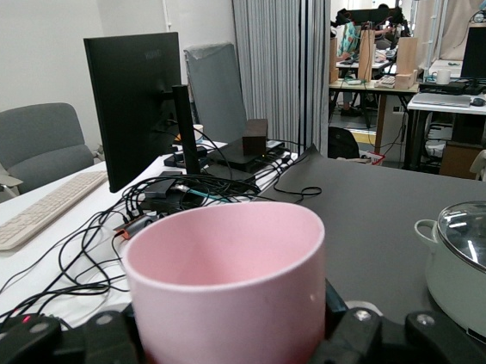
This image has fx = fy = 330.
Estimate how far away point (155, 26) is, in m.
2.155
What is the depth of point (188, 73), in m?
2.156
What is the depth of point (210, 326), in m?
0.085
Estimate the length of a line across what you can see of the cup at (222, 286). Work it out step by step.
Actual size ≈ 5.9 cm
Opposite edges: (129, 286), (324, 286)
Size in pixels = 324 - 129 = 195 px
